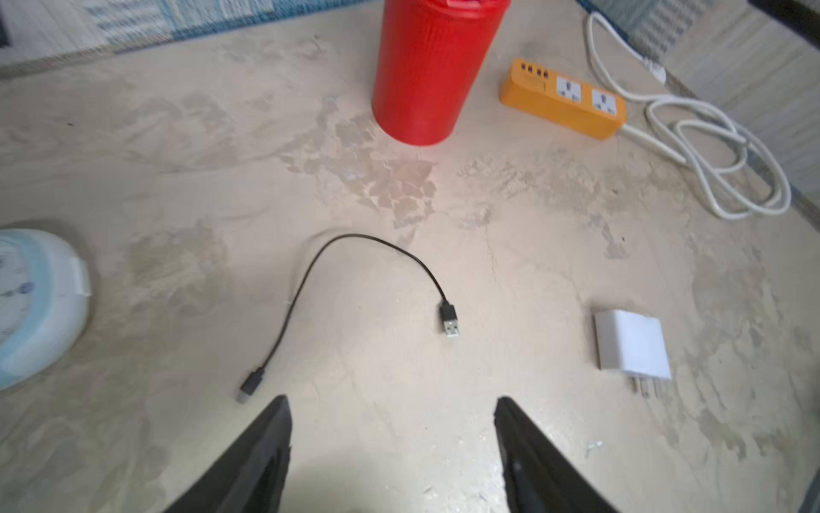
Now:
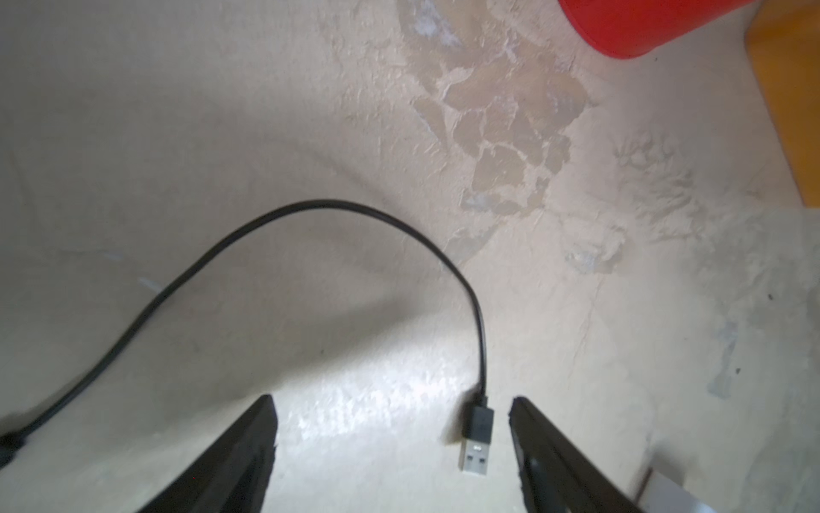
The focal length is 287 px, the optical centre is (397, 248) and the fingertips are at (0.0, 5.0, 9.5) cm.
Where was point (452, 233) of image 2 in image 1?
[395, 239]
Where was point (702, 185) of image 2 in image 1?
[519, 163]
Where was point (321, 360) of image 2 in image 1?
[361, 311]
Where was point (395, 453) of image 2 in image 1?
[414, 345]
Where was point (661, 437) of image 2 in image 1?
[588, 295]
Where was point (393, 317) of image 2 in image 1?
[385, 283]
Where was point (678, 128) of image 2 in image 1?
[487, 149]
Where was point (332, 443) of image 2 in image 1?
[380, 347]
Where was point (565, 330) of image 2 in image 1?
[478, 258]
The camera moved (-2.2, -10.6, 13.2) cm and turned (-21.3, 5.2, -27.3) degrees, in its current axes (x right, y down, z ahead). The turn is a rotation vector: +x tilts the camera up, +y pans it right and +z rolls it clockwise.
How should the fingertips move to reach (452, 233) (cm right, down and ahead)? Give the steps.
Same point in image 1: (395, 239)
Lens distortion: small
With the camera's turn undone = (395, 239) rotated by (21.3, -5.2, 27.3) degrees = (400, 123)
Shift in y = 123 - 233 = -110 px
Pixels from centre = 123 - 248 = -125 px
Depth = (focal length × move down - pixels from centre × move ahead) / shift = (287 × (-10.6) - (-125) × 13.2) / (-110) = (-3042.2 - (-1650)) / (-110) = -1392.2 / (-110) = 12.7 cm
Right of the camera = (x - centre x) × depth / focal length = (452 - 397) × 12.7 / 287 = 2.4 cm
Down from the camera = (y - centre y) × depth / focal length = (233 - 248) × 12.7 / 287 = -0.7 cm
From the fingertips = (right, down, depth) - fingertips = (2.4, -0.7, 12.7) - (0.0, 5.0, 9.5) = (2.4, -5.7, 3.2) cm
Between the fingers? no
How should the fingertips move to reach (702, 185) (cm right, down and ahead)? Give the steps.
Same point in image 1: (519, 163)
Lens distortion: small
With the camera's turn undone = (519, 163) rotated by (21.3, -5.2, 27.3) degrees = (560, 111)
Shift in x = 560 - 702 = -142 px
Pixels from centre = 560 - 397 = 163 px
Depth = (focal length × move right - pixels from centre × move ahead) / shift = (287 × (-2.2) - 163 × 13.2) / (-142) = (-631.4 - 2151.6) / (-142) = -2783 / (-142) = 19.6 cm
Right of the camera ≈ 21.0 cm
Down from the camera ≈ -4.0 cm
From the fingertips = (right, down, depth) - fingertips = (21.0, -4.0, 19.6) - (0.0, 5.0, 9.5) = (21.0, -9.0, 10.1) cm
Between the fingers? no
